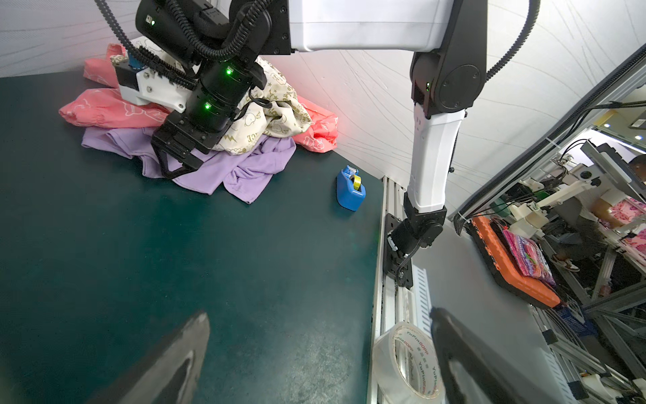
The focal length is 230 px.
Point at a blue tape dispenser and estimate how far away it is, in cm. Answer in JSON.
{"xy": [351, 191], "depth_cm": 56.6}
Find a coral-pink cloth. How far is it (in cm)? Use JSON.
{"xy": [99, 108], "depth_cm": 36.0}
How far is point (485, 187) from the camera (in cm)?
79.6
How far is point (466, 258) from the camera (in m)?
0.717
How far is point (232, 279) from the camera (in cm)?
33.0
